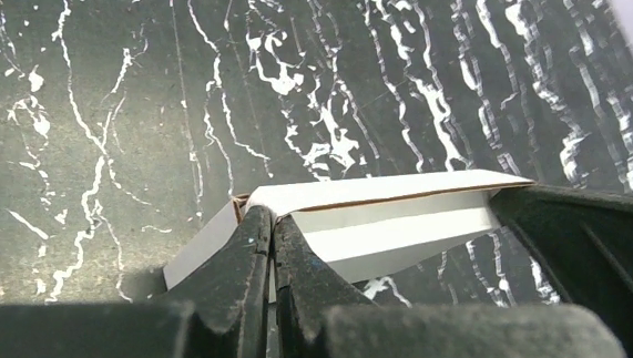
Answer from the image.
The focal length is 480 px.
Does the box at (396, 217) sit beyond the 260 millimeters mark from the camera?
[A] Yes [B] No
B
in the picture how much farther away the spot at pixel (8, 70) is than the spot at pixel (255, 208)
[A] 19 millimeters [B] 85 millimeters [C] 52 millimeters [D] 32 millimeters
C
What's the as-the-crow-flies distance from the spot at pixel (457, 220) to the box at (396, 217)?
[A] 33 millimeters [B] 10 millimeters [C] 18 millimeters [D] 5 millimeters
A
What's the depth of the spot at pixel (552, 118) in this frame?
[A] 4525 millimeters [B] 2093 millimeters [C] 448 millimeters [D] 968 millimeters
C
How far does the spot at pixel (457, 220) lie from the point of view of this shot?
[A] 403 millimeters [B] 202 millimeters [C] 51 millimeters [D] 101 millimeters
B
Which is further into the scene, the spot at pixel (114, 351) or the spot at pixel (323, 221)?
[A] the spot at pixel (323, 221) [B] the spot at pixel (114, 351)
A
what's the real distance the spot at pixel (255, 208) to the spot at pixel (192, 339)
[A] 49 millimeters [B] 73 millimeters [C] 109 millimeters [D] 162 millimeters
C
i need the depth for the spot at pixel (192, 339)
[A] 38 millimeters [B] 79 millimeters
A
